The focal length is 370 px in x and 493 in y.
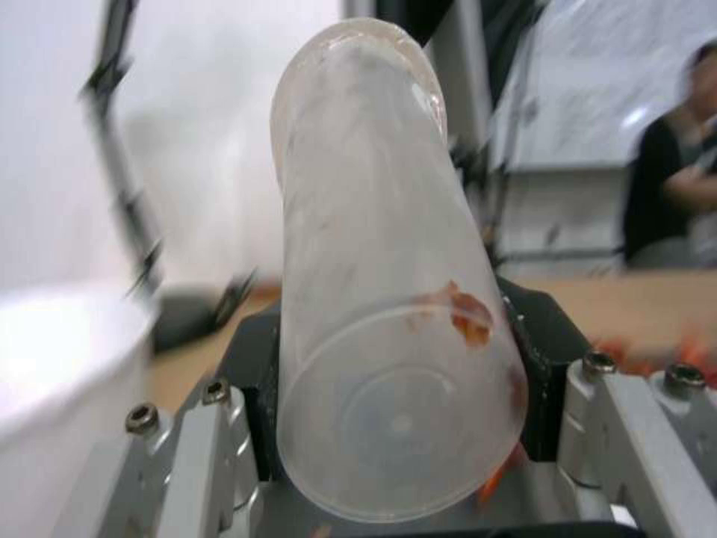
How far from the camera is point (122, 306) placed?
12.81 inches

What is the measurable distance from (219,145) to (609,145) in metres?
2.530

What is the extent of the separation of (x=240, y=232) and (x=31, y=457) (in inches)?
18.17

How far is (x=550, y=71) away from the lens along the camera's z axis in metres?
2.199

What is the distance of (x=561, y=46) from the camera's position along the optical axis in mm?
2164

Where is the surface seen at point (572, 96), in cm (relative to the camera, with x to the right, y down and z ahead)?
(133.1, -81.9, 222.7)

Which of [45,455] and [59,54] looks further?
[59,54]

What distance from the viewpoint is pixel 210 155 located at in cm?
60.9

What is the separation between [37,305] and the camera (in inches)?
13.12

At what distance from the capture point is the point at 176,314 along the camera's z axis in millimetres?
497

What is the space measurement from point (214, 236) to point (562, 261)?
8.777 ft

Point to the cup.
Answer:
(381,299)

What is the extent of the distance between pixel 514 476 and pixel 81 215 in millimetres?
717

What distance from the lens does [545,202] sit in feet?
8.461

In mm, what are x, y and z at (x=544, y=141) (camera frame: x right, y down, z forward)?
(1194, -629, 2299)

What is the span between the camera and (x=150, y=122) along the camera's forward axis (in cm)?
60.4

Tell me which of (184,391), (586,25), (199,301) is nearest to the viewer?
(184,391)

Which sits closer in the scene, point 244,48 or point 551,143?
point 244,48
